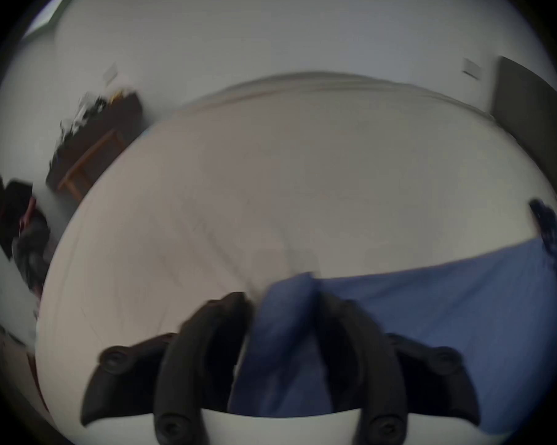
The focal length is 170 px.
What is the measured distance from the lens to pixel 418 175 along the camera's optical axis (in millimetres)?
152

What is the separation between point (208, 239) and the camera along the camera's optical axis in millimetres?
146

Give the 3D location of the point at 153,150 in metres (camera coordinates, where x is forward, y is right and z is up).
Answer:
(0.334, -0.309, 0.176)

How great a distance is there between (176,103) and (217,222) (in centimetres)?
104.7

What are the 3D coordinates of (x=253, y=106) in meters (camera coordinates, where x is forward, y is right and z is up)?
(0.358, -0.061, 0.279)

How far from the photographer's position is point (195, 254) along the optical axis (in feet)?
0.456

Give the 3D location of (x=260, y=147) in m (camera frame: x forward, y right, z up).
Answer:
(0.223, -0.025, 0.102)

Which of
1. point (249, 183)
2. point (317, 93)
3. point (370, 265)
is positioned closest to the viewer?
point (370, 265)

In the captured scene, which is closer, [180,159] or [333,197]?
[333,197]

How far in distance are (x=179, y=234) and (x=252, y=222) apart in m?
0.078

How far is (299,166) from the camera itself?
184mm

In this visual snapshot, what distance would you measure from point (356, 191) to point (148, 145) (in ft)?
1.754

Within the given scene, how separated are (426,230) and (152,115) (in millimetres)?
1333

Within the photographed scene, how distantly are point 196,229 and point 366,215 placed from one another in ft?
0.504

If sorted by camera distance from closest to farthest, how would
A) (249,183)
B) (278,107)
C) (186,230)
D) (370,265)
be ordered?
(370,265) < (186,230) < (249,183) < (278,107)

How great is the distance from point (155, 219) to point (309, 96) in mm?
417

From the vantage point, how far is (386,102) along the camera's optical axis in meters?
0.302

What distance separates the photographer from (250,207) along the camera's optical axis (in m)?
0.160

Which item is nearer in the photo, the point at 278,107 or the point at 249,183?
the point at 249,183

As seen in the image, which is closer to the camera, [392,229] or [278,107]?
[392,229]

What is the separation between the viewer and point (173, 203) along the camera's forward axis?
7.35 inches

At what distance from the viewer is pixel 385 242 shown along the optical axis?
0.117 m

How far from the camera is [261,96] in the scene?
0.410 meters
